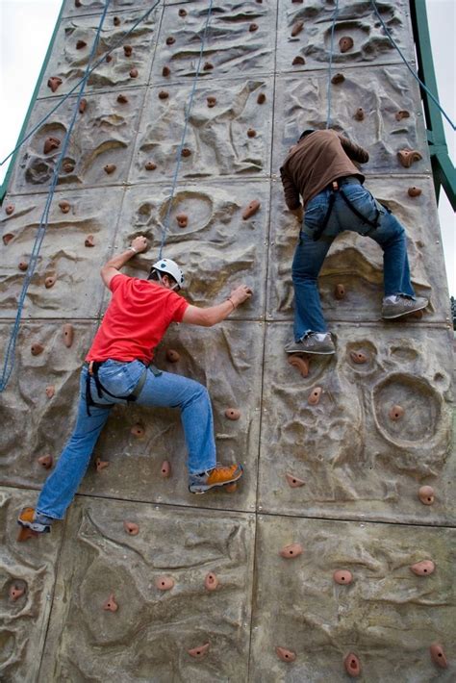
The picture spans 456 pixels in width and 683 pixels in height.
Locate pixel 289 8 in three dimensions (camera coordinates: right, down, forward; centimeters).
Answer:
(60, -327, 463)

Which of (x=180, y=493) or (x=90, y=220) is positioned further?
(x=90, y=220)

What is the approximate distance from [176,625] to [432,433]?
191 cm

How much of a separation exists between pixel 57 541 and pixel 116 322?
4.89ft

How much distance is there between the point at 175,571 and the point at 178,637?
13.5 inches

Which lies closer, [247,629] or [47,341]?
[247,629]

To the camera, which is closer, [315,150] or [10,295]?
[315,150]

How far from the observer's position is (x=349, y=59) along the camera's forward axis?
165 inches

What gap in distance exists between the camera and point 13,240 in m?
4.16

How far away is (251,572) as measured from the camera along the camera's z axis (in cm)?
280

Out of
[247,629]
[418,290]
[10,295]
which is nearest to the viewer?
[247,629]

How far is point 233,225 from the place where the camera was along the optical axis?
3.72m

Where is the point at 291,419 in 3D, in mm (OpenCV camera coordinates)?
(411, 512, 3088)

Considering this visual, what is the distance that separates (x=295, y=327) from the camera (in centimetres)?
320

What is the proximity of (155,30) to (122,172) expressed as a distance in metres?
1.87

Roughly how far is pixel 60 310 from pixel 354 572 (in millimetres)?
2783

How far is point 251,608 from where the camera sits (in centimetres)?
273

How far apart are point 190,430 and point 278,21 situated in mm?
4107

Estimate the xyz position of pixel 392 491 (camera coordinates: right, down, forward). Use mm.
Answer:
(979, 893, 2822)

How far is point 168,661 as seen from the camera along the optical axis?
8.95ft

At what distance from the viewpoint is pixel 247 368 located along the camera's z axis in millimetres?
3271

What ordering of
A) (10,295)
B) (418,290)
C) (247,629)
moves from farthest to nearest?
(10,295) > (418,290) > (247,629)

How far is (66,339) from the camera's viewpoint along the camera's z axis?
3.57m
